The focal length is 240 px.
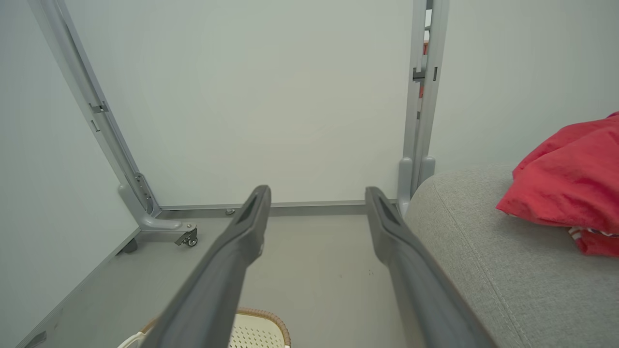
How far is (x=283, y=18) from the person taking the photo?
0.573 m

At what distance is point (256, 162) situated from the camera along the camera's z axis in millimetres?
776

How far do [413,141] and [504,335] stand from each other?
557 millimetres

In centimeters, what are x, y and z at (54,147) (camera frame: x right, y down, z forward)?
(-63.9, -6.8, 55.5)

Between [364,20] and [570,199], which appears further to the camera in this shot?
[364,20]

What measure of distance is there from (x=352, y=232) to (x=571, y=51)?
0.738 metres

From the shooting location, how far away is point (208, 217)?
0.945m

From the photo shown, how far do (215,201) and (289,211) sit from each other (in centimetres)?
27.5

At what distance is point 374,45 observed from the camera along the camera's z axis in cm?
58.5

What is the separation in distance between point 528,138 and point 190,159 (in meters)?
1.034

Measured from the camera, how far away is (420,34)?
22.27 inches

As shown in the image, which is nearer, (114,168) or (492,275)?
(492,275)

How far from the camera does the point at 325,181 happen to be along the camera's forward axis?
2.583 ft

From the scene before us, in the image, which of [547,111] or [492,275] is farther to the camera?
[547,111]

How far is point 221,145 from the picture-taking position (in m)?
0.758

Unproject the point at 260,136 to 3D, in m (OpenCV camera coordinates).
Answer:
(-0.153, -0.118, 0.731)

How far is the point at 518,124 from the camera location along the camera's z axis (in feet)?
2.070

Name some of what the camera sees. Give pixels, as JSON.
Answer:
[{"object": "striped hem", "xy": [577, 234]}]
